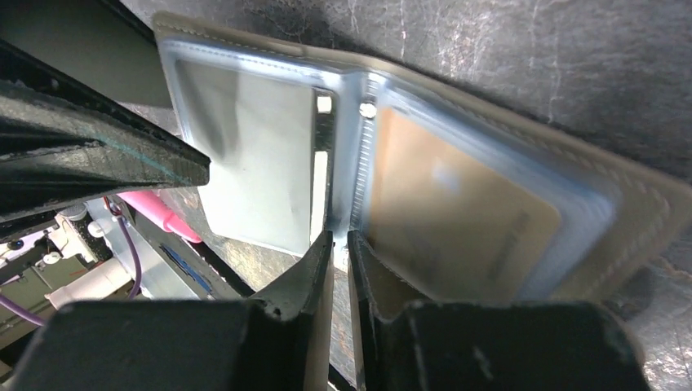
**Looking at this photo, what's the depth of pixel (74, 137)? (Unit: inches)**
4.0 inches

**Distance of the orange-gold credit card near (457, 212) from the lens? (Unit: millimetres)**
105 millimetres

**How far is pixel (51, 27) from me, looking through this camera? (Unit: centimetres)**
11.6 centimetres

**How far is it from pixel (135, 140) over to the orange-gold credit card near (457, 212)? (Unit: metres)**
0.100 metres

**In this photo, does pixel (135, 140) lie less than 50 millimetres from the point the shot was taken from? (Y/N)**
N

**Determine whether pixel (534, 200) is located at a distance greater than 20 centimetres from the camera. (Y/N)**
N

